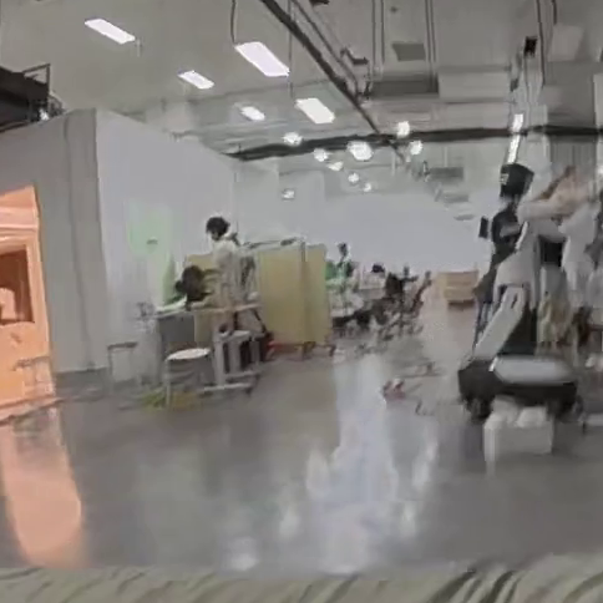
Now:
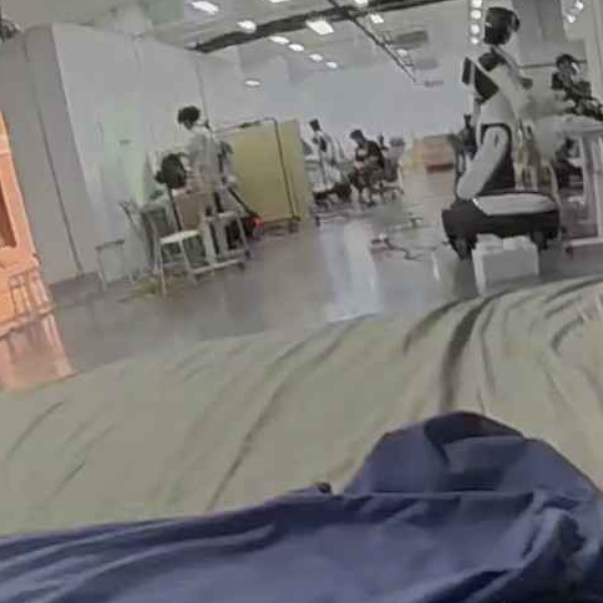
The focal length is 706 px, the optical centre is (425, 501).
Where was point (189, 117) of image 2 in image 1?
[218, 229]
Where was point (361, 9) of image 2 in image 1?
[402, 138]
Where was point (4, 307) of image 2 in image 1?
[12, 386]
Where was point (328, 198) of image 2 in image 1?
[346, 325]
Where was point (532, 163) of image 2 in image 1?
[554, 318]
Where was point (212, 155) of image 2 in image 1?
[235, 270]
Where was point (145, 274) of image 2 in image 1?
[153, 382]
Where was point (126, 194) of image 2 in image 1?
[145, 297]
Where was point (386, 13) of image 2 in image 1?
[426, 144]
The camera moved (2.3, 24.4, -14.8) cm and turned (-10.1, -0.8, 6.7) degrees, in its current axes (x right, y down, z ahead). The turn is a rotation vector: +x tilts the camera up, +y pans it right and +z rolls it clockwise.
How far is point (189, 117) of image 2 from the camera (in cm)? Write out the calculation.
In image 1: (218, 229)
Lens distortion: too large to triangulate
Depth ~ 609.4 cm
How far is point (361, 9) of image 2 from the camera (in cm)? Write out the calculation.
In image 1: (402, 138)
Lens distortion: too large to triangulate
Depth ~ 609.9 cm
